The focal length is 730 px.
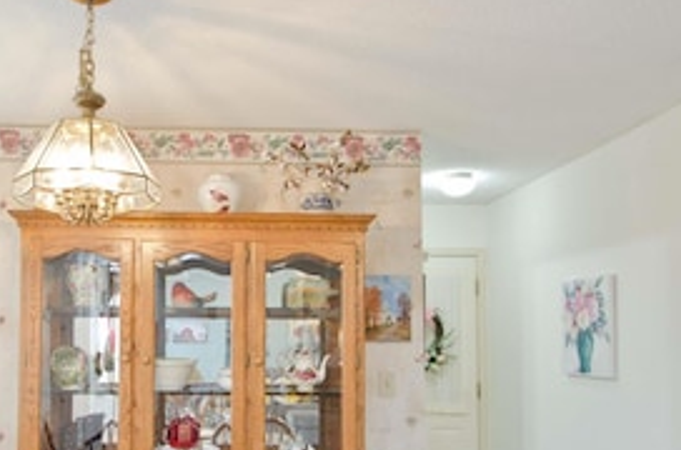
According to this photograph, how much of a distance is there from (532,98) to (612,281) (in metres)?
1.10

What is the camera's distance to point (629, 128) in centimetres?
348

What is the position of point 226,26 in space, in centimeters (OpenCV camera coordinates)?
(-35, -58, 221)

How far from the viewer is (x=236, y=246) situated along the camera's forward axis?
2900mm

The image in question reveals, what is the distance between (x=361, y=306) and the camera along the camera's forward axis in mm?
2945

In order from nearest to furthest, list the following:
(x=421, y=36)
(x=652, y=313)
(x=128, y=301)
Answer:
(x=421, y=36) < (x=128, y=301) < (x=652, y=313)

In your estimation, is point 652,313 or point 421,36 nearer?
point 421,36

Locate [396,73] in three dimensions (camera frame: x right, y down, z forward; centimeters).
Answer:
(18, -52, 267)

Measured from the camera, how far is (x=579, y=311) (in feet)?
12.8

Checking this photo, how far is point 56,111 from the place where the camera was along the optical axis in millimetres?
2922

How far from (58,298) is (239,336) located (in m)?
0.75

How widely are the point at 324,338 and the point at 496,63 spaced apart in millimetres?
1210

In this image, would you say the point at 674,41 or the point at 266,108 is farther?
the point at 266,108

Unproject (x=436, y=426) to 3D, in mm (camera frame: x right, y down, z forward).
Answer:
(631, 1385, 5004)

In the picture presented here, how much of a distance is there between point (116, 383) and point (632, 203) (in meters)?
2.39

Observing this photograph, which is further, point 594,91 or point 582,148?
point 582,148

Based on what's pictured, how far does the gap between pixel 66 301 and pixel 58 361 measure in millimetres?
248

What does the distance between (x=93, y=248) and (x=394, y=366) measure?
1412 millimetres

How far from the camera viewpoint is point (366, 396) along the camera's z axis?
3218 millimetres

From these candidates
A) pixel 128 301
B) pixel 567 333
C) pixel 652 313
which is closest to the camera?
pixel 128 301

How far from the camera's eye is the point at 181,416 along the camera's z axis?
9.27 ft

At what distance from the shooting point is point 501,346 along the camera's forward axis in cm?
487

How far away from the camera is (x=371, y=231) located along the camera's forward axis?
11.0 ft
